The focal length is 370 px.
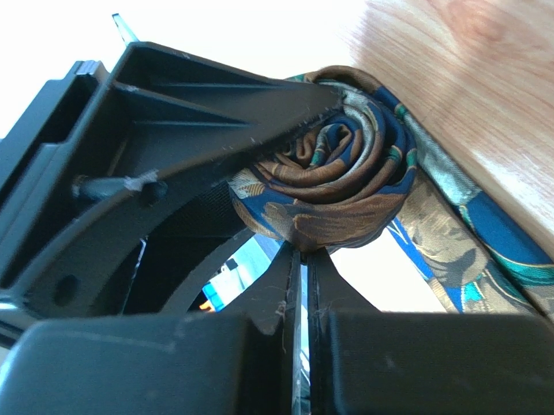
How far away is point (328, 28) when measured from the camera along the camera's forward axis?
6.00 inches

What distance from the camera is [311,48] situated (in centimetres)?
17.1

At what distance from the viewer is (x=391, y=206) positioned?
12.4 cm

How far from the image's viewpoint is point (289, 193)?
0.413ft

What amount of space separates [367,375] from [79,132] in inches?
4.45

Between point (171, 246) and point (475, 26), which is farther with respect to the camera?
point (171, 246)

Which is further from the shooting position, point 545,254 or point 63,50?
point 63,50

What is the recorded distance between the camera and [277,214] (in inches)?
4.89

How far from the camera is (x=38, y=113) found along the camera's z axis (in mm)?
126

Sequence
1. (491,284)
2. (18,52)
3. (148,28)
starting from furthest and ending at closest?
(18,52) → (148,28) → (491,284)

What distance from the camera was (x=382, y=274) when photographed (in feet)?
0.741

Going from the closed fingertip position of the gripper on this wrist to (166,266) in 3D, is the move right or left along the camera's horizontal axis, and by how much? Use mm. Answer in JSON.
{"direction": "left", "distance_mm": 55}

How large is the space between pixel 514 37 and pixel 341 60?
0.257 ft

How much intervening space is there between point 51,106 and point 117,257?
0.058 metres

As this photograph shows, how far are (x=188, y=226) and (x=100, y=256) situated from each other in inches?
2.14

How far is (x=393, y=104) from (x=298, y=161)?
4.2 centimetres

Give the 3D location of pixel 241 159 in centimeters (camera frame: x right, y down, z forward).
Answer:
(-1.2, -1.6, 12.8)

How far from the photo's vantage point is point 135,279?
149mm

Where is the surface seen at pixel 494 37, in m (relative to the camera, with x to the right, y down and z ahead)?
(0.056, -0.044, 0.091)

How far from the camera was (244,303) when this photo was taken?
8.6cm

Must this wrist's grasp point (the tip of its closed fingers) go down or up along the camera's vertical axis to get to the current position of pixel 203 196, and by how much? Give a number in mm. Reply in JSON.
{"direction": "up", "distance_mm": 21}

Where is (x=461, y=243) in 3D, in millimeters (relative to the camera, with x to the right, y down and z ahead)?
(72, 14, 138)

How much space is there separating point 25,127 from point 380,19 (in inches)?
4.74

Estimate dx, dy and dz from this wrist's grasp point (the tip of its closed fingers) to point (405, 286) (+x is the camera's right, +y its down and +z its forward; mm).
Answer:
(61, 29, 57)

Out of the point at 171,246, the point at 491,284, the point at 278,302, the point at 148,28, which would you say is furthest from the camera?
the point at 148,28

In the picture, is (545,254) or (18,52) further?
(18,52)

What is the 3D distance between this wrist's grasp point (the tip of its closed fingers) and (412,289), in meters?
0.087
